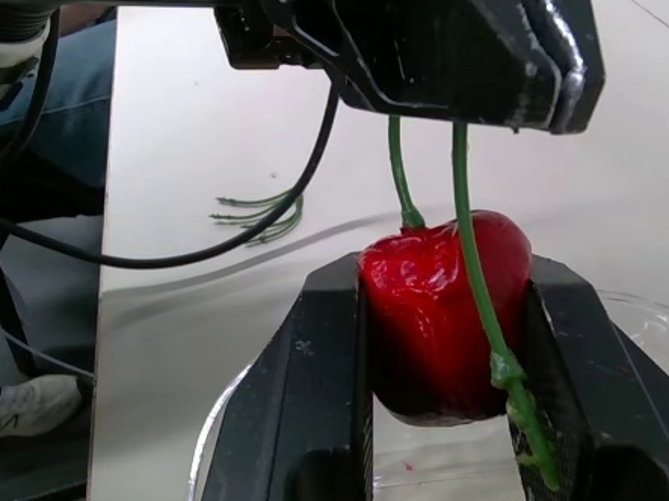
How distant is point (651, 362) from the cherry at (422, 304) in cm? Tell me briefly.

Going straight from the cherry at (422, 304) to point (651, 362) covers 2.7 cm.

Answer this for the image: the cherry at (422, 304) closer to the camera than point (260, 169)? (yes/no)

yes

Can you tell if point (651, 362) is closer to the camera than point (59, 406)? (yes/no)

yes

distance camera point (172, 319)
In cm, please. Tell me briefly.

The depth of point (172, 319) is 30.2 cm.

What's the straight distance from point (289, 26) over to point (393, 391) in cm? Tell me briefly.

The Euclidean distance from point (289, 26) to point (393, 391) measures 5.2 cm.

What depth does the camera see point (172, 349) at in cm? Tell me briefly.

From where the picture was taken, point (172, 349) is about 29.0 cm away.

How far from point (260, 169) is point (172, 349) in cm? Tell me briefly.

The direct distance between point (172, 349) and point (260, 169) works out to 12.2 cm.

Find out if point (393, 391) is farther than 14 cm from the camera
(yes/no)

no

